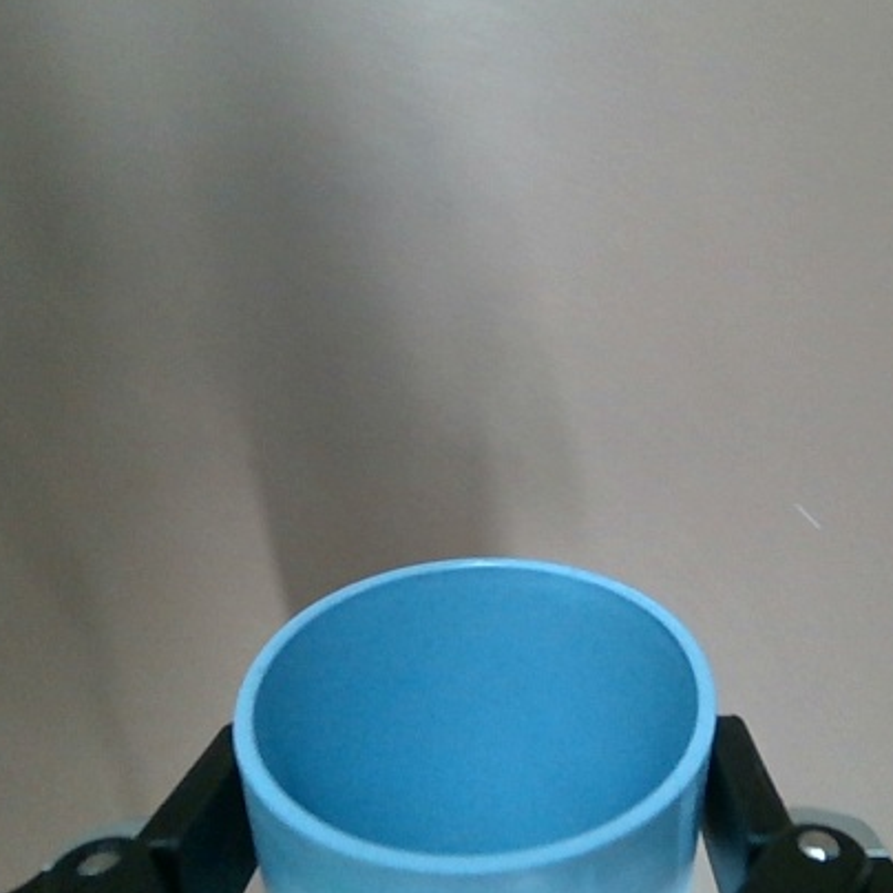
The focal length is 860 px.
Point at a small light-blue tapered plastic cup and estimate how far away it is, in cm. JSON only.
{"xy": [476, 739], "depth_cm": 18.3}
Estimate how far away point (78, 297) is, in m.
0.250
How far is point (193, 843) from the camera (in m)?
0.121
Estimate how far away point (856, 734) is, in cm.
28.0
